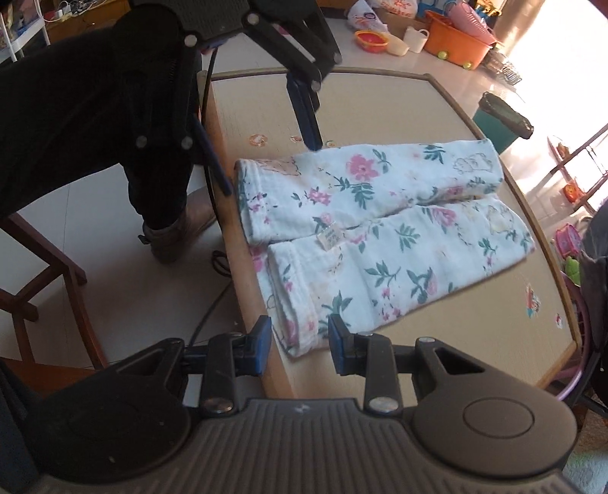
Operator: Where along the depth axis is the surface at (148, 224), counting from the camera? A rough figure will do. Tell me briefly.
Robot: Close to 21 inches.
Operator: Find how much deeper the surface at (147, 263) is than the surface at (384, 202) in this image. A rough figure will do. Tell me briefly.
Robot: The surface at (147, 263) is farther by 17 inches.
Operator: Tell me the distance between the surface at (147, 263) and the surface at (309, 458). A rough figure will do. Tell me briefly.
Robot: Around 29 inches.
Operator: I'd like to know the distance between the surface at (532, 300) and the surface at (148, 368). A rough figure will do. Tell me briefly.
Robot: Best guess: 14 inches.
Operator: Find how much deeper the surface at (262, 64) is than the surface at (532, 300) in this image. A rough figure will do. Tell me briefly.
Robot: Just about 34 inches.
Operator: How far does the camera sit from the surface at (148, 368)? A rough figure will do. Tell me briefly.
Robot: Roughly 3 inches from the viewpoint.
Operator: Length of the straight line joining the surface at (148, 224) and the surface at (384, 202)? A rough figure will do. Tell me briefly.
Robot: Looks like 20 inches.
